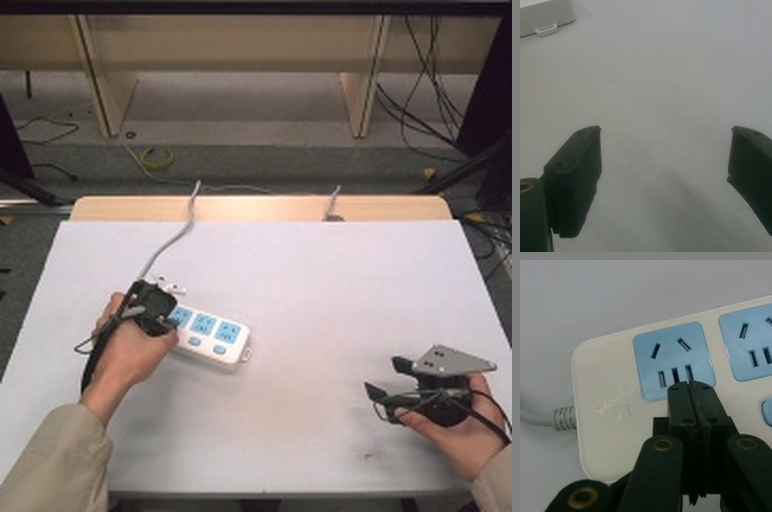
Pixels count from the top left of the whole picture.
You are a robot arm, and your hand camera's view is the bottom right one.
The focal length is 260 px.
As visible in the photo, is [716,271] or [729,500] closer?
[729,500]

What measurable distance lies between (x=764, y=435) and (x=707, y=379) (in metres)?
0.034

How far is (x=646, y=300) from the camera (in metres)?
0.165

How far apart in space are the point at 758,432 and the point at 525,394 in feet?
0.449

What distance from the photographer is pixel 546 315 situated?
0.178m

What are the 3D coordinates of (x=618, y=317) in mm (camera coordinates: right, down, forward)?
(-17, -44, 166)

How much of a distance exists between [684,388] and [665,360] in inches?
0.88

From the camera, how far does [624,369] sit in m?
0.123

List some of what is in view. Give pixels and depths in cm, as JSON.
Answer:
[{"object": "power strip", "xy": [612, 362], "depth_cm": 12.6}]

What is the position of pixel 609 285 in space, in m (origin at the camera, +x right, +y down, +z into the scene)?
(-0.024, -0.068, 0.174)

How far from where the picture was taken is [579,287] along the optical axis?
0.179 m

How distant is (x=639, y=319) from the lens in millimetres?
163

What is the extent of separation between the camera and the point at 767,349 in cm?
11.1

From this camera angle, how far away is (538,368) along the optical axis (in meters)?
0.168

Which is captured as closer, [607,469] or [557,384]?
[607,469]

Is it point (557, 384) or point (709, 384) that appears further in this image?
point (557, 384)

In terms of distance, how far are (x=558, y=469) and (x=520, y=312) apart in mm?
109

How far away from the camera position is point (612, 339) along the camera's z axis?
0.129 meters
